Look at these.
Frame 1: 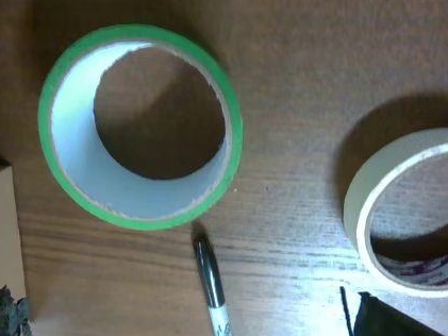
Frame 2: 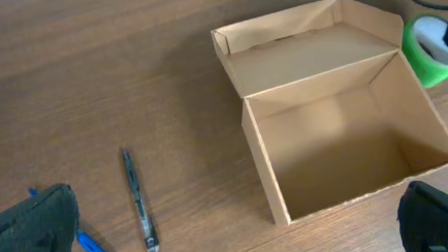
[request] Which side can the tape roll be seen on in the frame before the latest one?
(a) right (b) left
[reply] b
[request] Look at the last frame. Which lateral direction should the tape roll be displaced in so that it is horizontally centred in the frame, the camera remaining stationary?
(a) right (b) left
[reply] b
